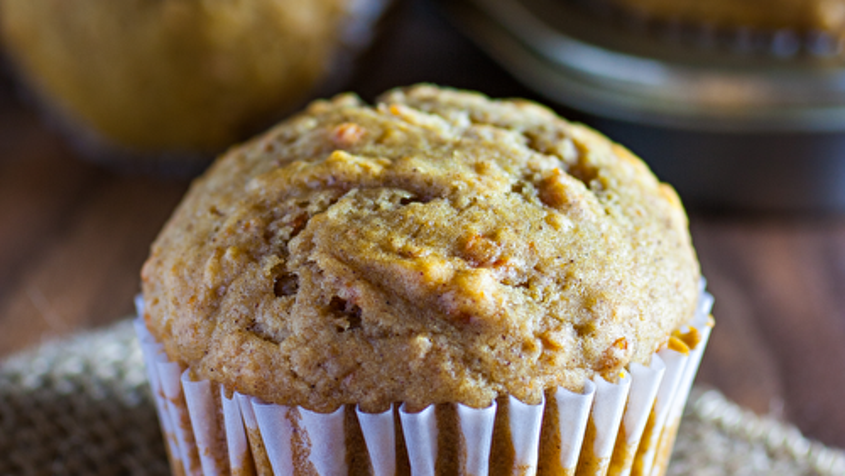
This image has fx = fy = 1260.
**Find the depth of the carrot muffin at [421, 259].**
around 14.9 cm

